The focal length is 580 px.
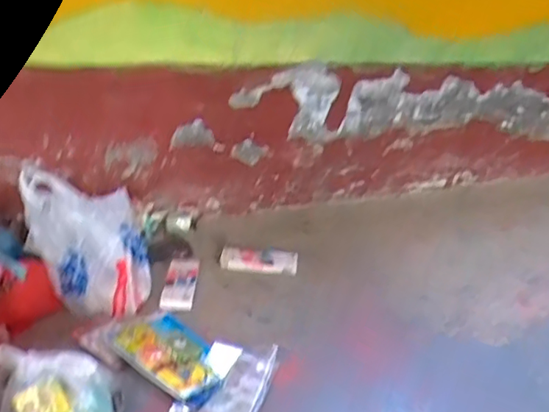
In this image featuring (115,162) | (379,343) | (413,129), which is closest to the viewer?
(379,343)

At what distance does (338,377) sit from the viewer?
1.221 metres

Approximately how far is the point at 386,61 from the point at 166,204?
107.3 cm

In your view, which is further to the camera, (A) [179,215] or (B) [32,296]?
(A) [179,215]

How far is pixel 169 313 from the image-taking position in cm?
142.6

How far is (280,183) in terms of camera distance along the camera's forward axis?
211.0cm

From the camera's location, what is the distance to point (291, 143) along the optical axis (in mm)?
2107

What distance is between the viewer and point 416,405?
1194mm

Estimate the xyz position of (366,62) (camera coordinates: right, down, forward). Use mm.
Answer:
(366, -567, 2313)

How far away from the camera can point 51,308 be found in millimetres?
1385

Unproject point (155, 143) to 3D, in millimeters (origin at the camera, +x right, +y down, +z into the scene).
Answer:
(-375, -196, 1841)

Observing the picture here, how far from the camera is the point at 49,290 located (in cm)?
139.1

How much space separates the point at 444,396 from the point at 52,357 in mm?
769

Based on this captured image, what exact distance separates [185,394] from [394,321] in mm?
505

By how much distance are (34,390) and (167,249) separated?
0.786 m

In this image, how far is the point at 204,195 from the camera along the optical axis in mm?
2013

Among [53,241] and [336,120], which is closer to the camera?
[53,241]

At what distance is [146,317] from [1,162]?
0.634 meters

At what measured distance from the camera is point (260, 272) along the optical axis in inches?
66.11

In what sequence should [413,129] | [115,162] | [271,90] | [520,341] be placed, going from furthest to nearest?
1. [413,129]
2. [271,90]
3. [115,162]
4. [520,341]

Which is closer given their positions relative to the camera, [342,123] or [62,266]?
[62,266]

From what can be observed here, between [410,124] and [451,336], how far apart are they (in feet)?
4.129

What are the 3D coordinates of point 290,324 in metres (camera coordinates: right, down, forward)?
(0.040, 0.302, 1.490)
